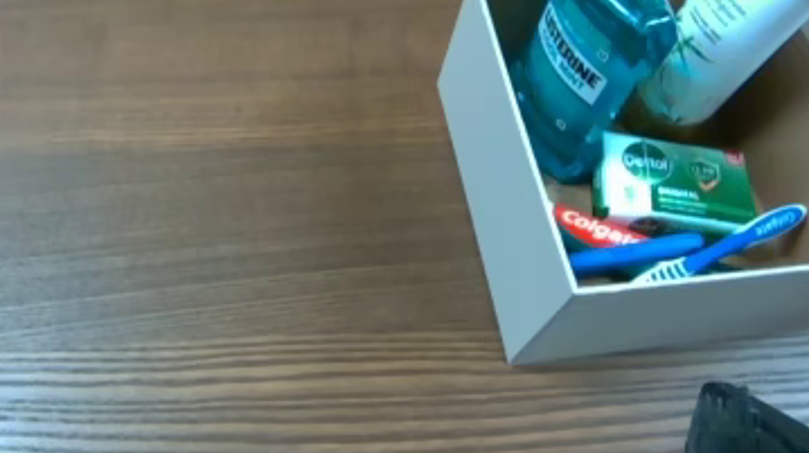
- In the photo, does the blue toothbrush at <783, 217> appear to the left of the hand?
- Nope.
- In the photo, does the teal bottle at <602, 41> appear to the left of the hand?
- Nope.
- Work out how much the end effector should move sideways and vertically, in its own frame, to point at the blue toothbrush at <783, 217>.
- Go 9.5 in right and 5.1 in down.
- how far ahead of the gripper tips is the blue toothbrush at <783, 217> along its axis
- That'd be 10.7 in.
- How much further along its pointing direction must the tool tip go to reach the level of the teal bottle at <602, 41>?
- 10.5 in more.
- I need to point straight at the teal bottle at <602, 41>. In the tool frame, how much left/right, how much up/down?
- Shift 4.9 in right and 1.2 in down.
